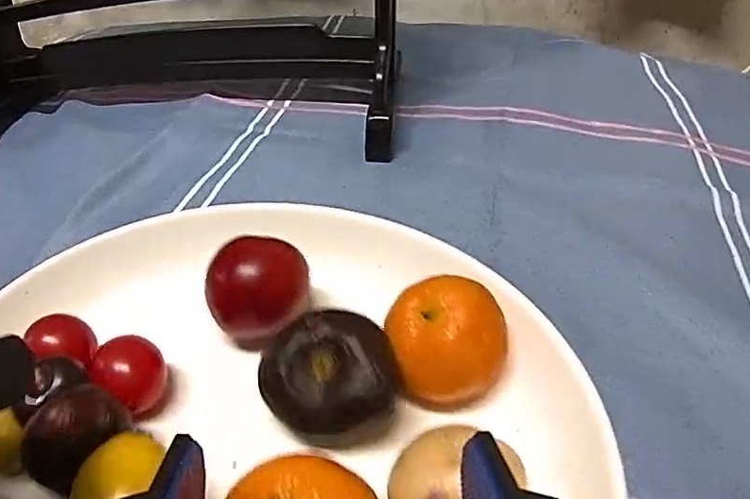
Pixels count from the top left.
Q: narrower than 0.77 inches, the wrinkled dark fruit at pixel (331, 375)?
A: No
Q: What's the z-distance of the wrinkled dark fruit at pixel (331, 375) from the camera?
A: 7.3 inches
